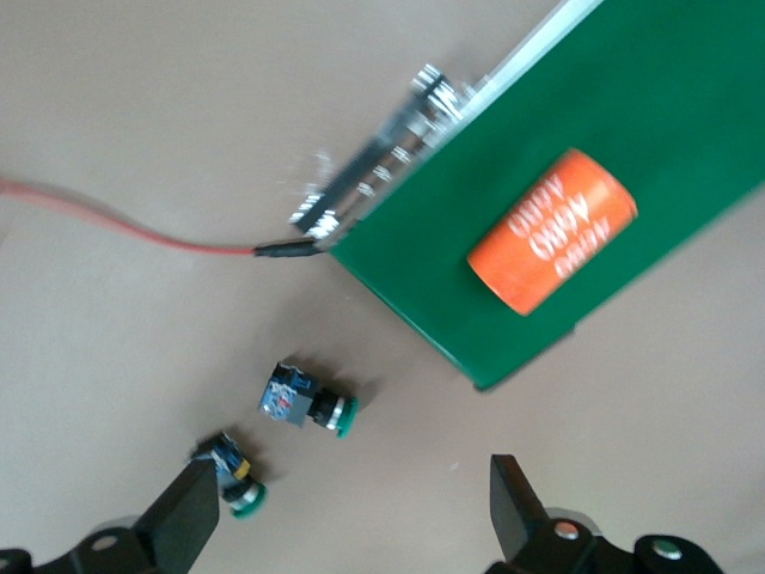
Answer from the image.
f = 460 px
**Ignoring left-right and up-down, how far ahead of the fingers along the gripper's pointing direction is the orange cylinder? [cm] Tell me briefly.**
Something like 8.5 cm.

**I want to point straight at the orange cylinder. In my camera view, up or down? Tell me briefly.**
I'd say up.

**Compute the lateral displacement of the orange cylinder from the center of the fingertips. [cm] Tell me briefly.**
I'd say 11.0 cm to the right.

